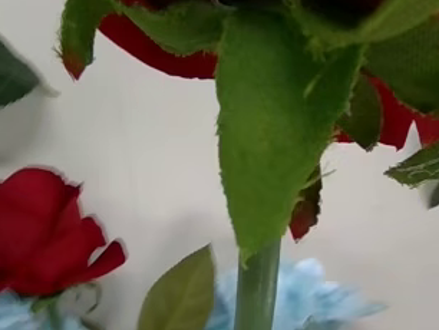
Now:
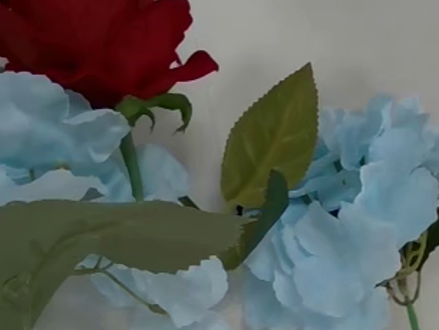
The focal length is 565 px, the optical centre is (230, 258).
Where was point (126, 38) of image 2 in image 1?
[44, 254]
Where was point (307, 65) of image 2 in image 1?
[208, 245]
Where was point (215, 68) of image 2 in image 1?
[124, 259]
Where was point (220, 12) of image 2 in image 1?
[159, 179]
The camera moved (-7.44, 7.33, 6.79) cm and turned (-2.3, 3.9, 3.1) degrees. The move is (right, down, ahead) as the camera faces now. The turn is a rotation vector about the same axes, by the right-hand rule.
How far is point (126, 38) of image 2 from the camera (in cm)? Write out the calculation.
Match in image 1: (44, 254)
Lens distortion: small
With the camera's turn undone = (44, 254) rotated by (2.3, -3.9, -3.1) degrees = (0, 242)
Shift in y = 242 - 38 = 204 px
Pixels from centre = 242 - 258 = -16 px
Depth = (focal length * move down - pixels from centre * move ahead) / shift = (565 * 7.33 - (-16) * 6.79) / 204 = (4141.45 - (-108.64)) / 204 = 4250.09 / 204 = 20.8 cm
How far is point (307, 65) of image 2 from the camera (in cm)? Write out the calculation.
Match in image 1: (208, 245)
Lens distortion: small
With the camera's turn undone = (208, 245) rotated by (2.3, -3.9, -3.1) degrees = (168, 224)
Shift in y = 224 - 65 = 159 px
Pixels from centre = 224 - 258 = -34 px
Depth = (focal length * move down - pixels from centre * move ahead) / shift = (565 * 7.33 - (-34) * 6.79) / 159 = (4141.45 - (-230.86)) / 159 = 4372.31 / 159 = 27.5 cm
